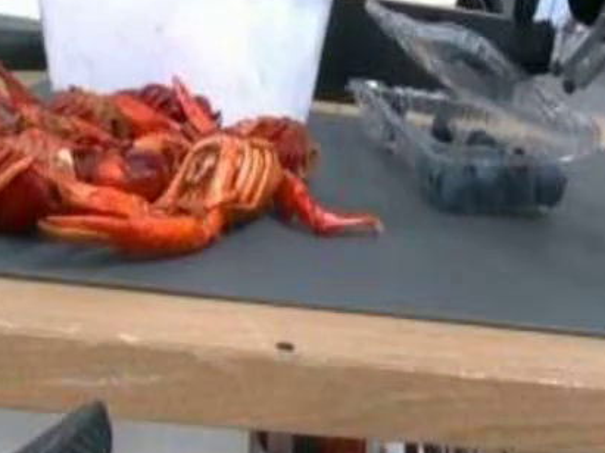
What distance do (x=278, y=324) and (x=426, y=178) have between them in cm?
19.7

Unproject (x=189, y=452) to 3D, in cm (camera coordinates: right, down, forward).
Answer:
(-15.8, 23.9, 99.4)

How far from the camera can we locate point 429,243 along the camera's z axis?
342 millimetres

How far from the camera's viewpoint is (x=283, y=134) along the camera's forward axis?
1.306 feet

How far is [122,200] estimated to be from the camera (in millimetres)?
299

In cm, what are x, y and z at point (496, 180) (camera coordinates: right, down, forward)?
(10.9, -1.9, 39.9)

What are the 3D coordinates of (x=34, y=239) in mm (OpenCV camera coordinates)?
(-107, 5, 294)

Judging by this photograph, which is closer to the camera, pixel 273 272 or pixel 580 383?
pixel 580 383

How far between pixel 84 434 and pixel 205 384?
0.125 metres

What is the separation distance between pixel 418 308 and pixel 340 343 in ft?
0.141

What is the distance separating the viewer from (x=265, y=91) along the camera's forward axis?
0.497 m

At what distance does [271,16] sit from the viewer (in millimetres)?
481

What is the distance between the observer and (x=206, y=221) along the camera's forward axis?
0.306 m

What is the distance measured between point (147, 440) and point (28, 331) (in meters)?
0.798

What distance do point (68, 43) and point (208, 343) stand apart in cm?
30.5

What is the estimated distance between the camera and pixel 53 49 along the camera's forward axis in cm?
50.2

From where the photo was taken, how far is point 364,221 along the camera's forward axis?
33.9 centimetres

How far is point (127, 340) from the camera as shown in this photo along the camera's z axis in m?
0.231

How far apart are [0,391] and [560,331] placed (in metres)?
0.199
